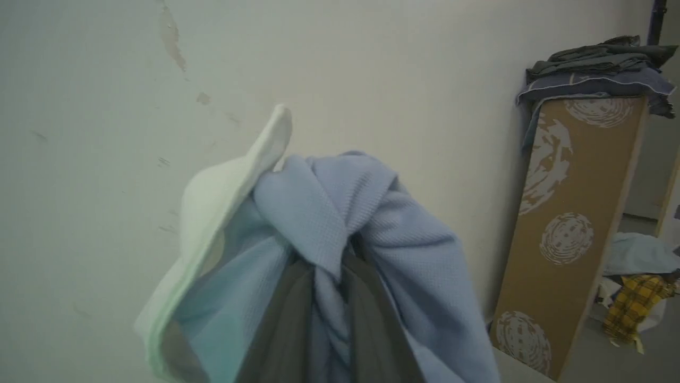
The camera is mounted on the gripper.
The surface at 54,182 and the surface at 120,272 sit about 13.2cm from each other.
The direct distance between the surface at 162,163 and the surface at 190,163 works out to 3.2cm.
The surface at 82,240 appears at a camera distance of 30.2cm.
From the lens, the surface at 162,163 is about 32.6cm away.
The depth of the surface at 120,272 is 32.9cm.
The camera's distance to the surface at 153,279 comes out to 35.1cm.
